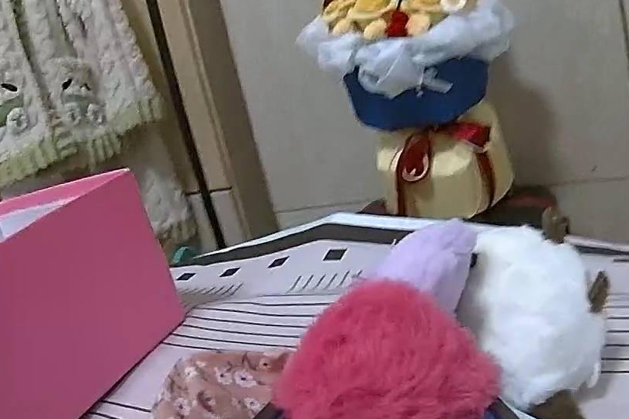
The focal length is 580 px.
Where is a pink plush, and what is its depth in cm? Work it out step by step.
Pixel: (387, 388)
Edges: (285, 414), (480, 351)
Size in the image = sqrt((480 - 285)**2 + (414 - 351)**2) = 205 px
Real size ~ 4.8 cm
Depth = focal length * real size / size in the image = 580 * 4.8 / 205 = 13.6 cm
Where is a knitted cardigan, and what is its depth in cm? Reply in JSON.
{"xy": [25, 70], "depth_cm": 91.8}
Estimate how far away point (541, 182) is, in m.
0.96
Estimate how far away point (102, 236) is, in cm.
31.4
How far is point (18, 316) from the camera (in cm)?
25.7
